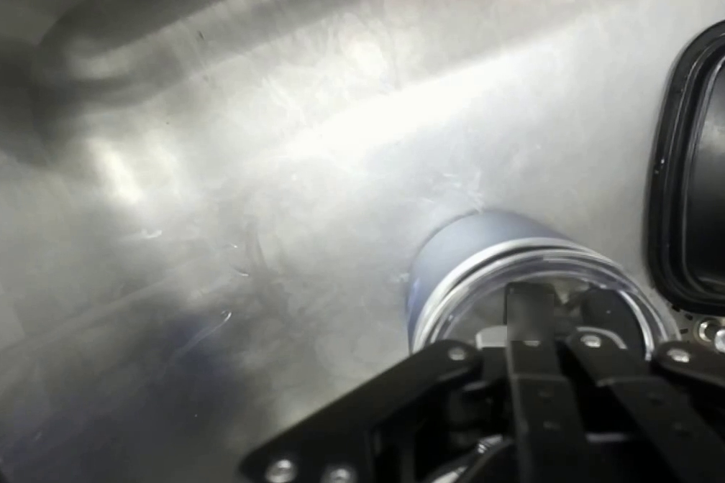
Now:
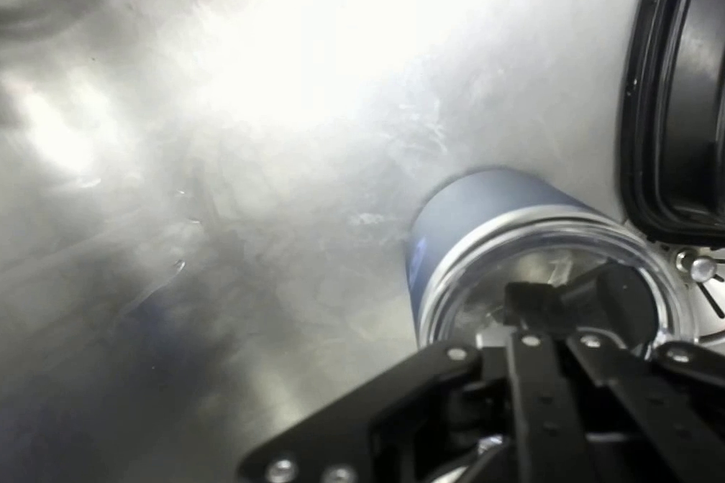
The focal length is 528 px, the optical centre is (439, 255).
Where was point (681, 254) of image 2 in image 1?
[704, 324]
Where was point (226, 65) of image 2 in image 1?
[288, 132]
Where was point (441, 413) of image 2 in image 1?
on the gripper
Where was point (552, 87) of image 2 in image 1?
[585, 162]
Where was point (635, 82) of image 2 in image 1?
[662, 161]
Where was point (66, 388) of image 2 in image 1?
[122, 430]
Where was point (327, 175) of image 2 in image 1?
[372, 235]
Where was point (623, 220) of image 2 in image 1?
[650, 287]
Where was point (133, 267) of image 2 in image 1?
[183, 315]
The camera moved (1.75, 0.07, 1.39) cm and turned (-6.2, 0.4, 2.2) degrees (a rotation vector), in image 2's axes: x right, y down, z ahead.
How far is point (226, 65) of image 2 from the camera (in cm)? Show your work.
In image 1: (288, 132)
Lens distortion: small
Without the rotation = (288, 132) rotated by (6.2, -0.4, -2.2) degrees = (273, 76)
Disparity in x = 273 - 226 = 47 px
Pixels from centre = 273 - 439 = -166 px
Depth = (focal length * move right - pixels from centre * move ahead) / disparity = (528 * 1.75 - (-166) * 1.39) / 47 = (924 - (-230.74)) / 47 = 1154.74 / 47 = 24.6 cm
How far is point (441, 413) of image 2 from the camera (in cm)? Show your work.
In image 1: it moves with the camera, so can't triangulate
Depth ≈ 11.8 cm
